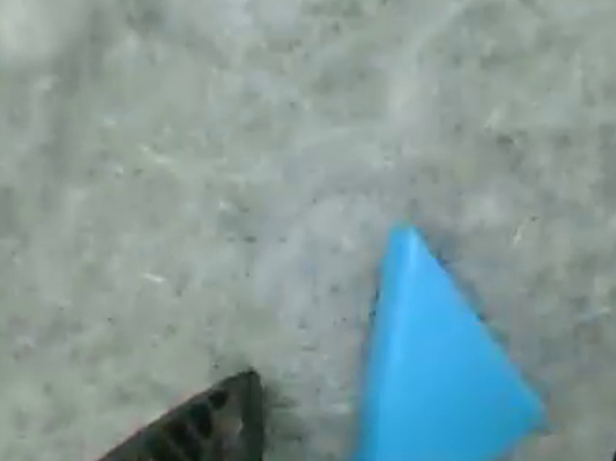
depth at the spot at pixel (x=15, y=374) ... 11.9 cm
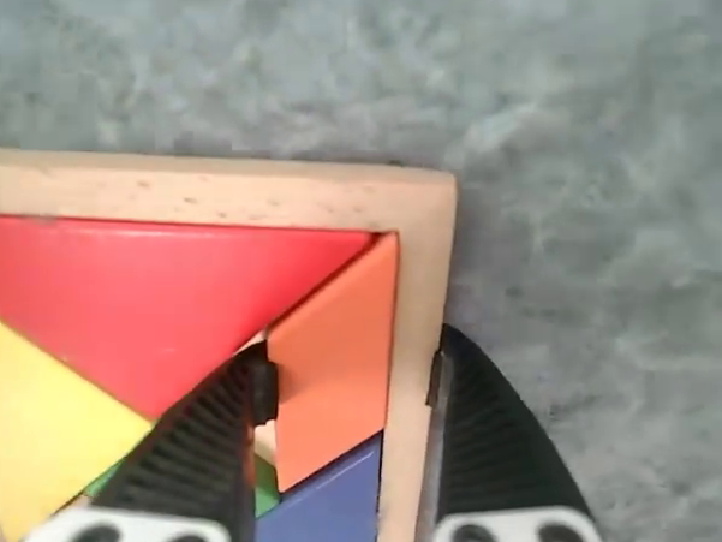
depth at the spot at pixel (x=153, y=528) ... 7.4 cm
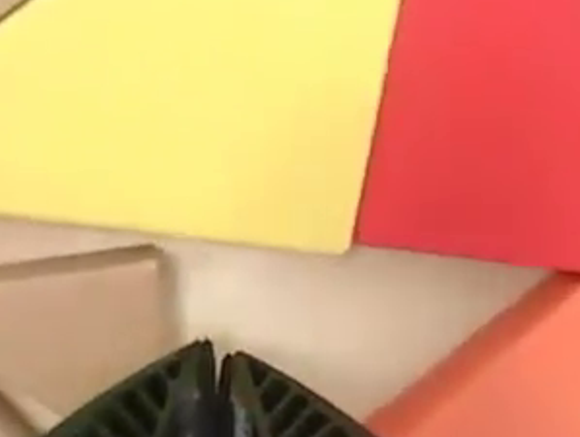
depth at the spot at pixel (x=255, y=103) ... 11.5 cm
